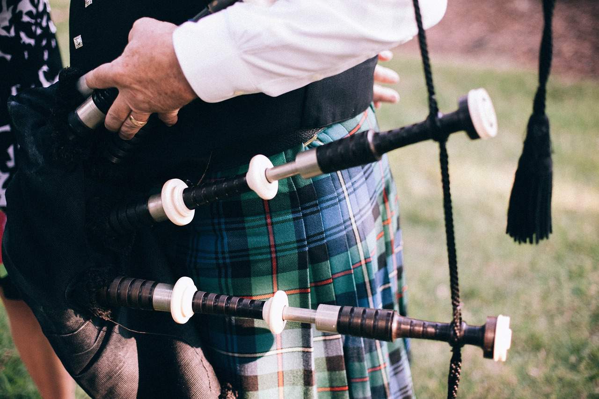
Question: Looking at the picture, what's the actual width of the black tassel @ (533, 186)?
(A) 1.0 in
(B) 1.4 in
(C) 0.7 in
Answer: B

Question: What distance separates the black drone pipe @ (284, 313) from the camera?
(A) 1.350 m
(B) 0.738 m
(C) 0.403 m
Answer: B

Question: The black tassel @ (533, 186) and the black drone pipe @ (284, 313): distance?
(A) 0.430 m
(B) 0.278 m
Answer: B

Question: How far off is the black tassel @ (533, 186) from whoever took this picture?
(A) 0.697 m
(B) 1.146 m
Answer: A

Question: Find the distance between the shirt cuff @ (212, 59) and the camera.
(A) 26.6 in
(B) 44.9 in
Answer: A

